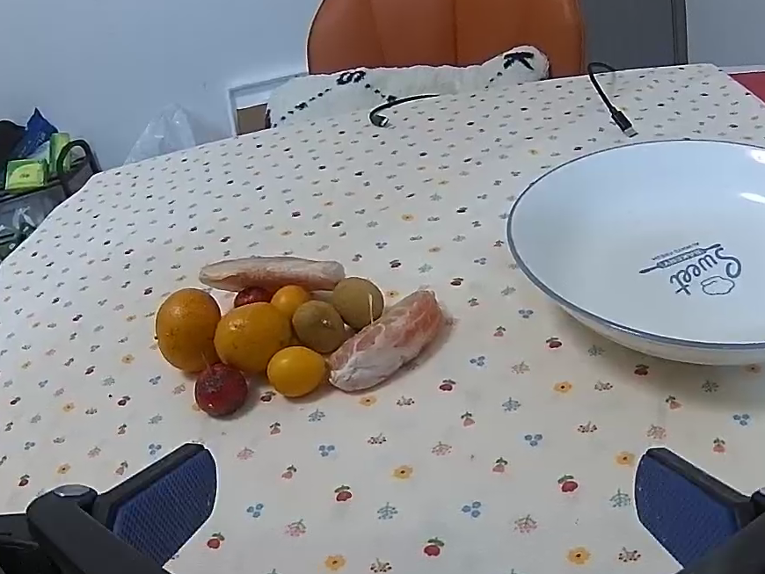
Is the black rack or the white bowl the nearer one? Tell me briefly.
Pretty sure it's the white bowl.
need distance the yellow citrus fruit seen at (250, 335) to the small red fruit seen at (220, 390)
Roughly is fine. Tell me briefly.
Roughly 3cm.
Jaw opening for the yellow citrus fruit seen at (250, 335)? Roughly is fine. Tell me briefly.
Probably around 4cm.
